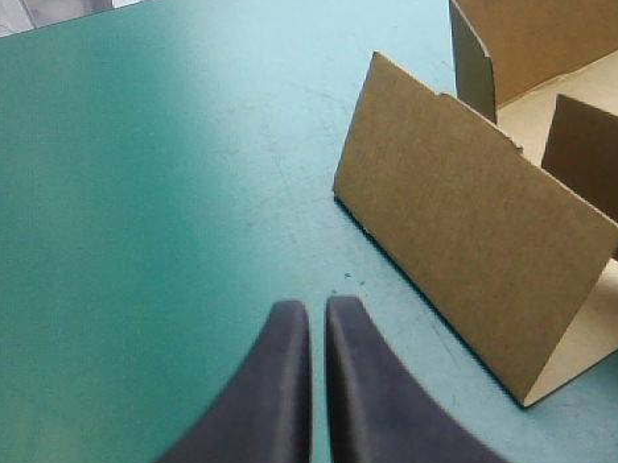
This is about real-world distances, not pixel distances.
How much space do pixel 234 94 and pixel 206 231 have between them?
0.159 meters

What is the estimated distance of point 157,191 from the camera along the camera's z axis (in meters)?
0.472

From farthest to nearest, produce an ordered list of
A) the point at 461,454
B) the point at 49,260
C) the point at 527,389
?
1. the point at 49,260
2. the point at 527,389
3. the point at 461,454

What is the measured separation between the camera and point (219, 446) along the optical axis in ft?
0.246

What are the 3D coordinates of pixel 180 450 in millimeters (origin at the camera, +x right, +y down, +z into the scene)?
(-14, 24, 75)

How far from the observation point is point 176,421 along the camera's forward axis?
347 mm

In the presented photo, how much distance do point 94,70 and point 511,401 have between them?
1.541 ft

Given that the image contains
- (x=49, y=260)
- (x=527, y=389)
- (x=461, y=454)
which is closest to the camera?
(x=461, y=454)

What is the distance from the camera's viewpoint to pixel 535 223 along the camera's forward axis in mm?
299

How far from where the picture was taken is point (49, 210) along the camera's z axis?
47.5 cm

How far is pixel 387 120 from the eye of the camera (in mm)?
380

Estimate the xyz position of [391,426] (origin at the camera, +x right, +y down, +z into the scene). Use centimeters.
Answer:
(0.9, 2.2, 7.8)

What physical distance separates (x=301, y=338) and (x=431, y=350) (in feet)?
0.861

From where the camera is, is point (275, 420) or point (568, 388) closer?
point (275, 420)

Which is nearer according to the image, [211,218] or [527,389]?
[527,389]

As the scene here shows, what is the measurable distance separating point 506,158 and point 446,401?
0.404 ft

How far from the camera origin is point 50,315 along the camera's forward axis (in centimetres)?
40.7

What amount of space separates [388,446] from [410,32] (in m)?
0.545

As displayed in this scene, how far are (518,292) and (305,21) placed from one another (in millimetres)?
392

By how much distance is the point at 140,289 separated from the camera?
41.1 cm

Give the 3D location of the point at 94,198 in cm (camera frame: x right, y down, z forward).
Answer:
(-15.7, -2.4, 47.8)

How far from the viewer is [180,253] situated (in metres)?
0.427

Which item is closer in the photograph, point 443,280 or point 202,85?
point 443,280
